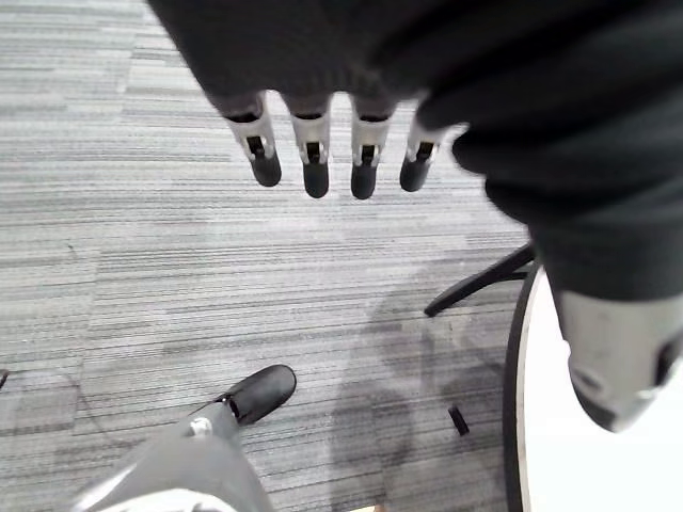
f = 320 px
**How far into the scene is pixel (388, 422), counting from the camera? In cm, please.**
59.0cm.

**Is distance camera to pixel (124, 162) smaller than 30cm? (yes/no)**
No.

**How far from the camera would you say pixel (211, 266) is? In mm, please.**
638mm.

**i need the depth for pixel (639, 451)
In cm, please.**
24.9cm.

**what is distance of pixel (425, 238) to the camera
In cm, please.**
74.6cm.

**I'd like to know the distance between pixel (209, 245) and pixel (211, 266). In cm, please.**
4.4cm.

